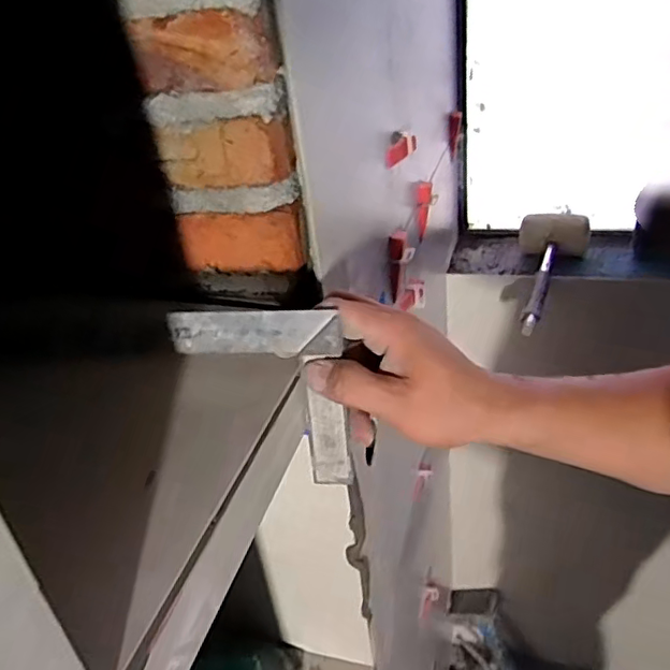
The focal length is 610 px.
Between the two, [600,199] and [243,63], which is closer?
[243,63]

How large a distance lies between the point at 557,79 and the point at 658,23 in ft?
0.482

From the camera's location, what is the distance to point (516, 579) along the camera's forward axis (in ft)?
4.609

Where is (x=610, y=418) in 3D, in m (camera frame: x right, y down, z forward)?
(0.178, 0.054, 0.398)

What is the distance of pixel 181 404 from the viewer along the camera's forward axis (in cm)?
36.2

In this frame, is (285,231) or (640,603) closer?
(285,231)

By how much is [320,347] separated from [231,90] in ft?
0.558

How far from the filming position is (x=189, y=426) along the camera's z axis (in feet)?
1.156

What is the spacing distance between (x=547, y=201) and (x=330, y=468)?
2.625 ft

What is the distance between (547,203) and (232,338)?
83.1 cm

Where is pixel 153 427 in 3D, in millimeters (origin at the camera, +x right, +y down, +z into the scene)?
(-102, 52, 343)

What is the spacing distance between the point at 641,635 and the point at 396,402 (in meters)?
1.333

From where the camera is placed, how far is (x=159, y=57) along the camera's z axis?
1.253ft

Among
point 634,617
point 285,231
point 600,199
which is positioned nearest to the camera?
point 285,231

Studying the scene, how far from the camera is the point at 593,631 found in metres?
1.362

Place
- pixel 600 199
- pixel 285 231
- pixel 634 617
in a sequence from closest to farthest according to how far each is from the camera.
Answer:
pixel 285 231 < pixel 600 199 < pixel 634 617

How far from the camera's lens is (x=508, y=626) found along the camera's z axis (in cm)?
136.9

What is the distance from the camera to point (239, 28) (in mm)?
362

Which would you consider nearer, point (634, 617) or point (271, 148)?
point (271, 148)

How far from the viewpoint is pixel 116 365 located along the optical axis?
1.225ft

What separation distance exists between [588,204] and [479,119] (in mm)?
232

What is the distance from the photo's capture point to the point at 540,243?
0.999m

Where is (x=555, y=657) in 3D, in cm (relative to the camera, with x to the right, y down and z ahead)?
(48.5, 70.9, 135.1)
